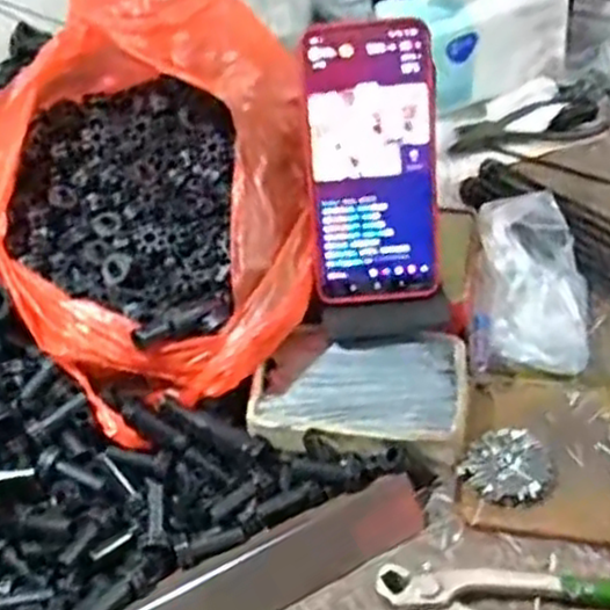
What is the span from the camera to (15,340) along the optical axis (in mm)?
507

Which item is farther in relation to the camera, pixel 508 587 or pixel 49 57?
pixel 49 57

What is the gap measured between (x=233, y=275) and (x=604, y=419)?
0.250 m

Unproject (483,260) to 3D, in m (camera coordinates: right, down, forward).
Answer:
(0.119, -0.030, 0.558)

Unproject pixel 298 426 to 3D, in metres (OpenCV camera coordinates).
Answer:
(-0.004, 0.071, 0.484)

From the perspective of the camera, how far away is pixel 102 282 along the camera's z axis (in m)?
0.518

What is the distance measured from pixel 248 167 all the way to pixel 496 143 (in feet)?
1.005

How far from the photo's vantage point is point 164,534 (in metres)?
0.446

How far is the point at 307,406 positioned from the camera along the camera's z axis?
0.507 meters

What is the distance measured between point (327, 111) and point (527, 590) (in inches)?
11.53

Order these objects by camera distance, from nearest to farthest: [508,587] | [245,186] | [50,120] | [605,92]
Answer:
[508,587], [245,186], [50,120], [605,92]

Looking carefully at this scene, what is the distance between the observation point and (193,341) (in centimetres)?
48.1

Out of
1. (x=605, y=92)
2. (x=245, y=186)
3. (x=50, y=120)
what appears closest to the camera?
(x=245, y=186)

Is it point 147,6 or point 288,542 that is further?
point 147,6

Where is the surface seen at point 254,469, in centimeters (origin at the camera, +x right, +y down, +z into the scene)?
(-2.9, 9.5, 47.4)

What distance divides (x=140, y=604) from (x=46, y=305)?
0.181 metres

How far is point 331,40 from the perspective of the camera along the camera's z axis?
0.494 m

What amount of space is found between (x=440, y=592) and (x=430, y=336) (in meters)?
0.166

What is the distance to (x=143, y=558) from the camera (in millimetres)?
437

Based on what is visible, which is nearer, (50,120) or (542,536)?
(542,536)

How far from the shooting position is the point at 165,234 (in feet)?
1.742

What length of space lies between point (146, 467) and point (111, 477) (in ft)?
0.074

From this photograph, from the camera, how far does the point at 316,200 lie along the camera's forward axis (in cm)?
51.1
